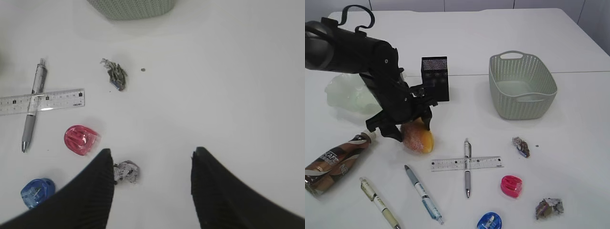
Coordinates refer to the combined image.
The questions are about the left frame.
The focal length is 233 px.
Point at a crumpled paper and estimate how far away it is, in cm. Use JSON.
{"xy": [127, 170], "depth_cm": 29.0}
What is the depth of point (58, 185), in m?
0.330
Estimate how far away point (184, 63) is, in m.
0.346
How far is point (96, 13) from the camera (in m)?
0.394
